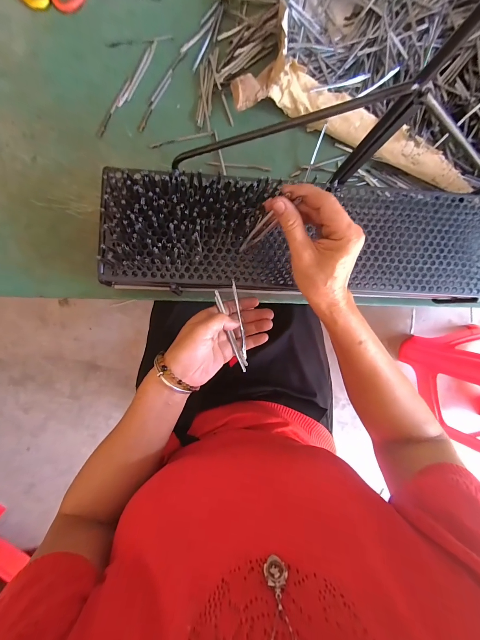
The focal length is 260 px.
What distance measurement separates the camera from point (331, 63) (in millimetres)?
408

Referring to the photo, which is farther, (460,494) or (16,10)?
(16,10)

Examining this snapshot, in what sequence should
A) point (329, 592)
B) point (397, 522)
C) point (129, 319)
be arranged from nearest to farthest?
1. point (329, 592)
2. point (397, 522)
3. point (129, 319)

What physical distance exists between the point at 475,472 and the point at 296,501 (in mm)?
988

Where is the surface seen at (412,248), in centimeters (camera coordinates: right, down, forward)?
(29.1, -12.2, 44.2)

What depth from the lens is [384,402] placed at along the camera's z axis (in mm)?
303

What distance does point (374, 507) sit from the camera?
0.753ft

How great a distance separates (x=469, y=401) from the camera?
44.41 inches

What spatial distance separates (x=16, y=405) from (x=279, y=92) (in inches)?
51.08

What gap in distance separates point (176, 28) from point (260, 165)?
0.805 ft

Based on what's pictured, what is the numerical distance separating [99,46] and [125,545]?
0.649m

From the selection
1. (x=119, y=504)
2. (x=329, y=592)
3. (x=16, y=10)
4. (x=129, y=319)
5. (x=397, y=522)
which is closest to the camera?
(x=329, y=592)

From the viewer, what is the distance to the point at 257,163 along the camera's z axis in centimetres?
42.6

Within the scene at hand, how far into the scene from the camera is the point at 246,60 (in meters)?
0.417

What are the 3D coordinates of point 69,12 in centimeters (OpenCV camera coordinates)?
(-25.9, -46.6, 39.6)

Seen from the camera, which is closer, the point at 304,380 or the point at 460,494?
the point at 460,494

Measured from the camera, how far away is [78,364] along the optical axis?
100.4cm

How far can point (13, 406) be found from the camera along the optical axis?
100.3 cm

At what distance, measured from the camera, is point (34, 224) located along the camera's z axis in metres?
0.396

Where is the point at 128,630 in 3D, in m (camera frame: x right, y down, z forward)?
(-0.071, 0.197, 0.166)

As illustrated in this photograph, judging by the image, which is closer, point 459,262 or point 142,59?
point 142,59

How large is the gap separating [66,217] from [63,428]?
3.186ft

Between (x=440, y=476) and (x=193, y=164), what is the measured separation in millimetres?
501
